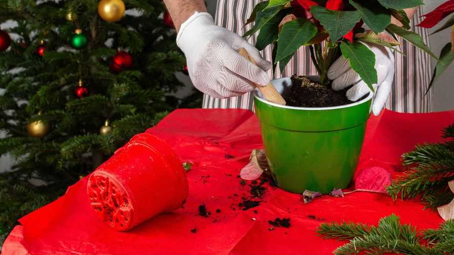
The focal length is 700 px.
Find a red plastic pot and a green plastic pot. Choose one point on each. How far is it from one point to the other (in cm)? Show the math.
Red plastic pot: pixel (138, 183), depth ≈ 97.1 cm
Green plastic pot: pixel (312, 141), depth ≈ 108.8 cm
Gap across the image ≈ 25.0 cm
Depth gap = 108.8 − 97.1 = 11.7 cm
Straight-line distance = √(gap across the image² + depth gap²) = √(25.0² + 11.7²) = 27.6 cm
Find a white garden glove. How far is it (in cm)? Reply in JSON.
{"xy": [219, 58], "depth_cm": 123.9}
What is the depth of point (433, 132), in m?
1.286
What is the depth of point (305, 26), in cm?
100.7
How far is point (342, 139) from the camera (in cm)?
110.1
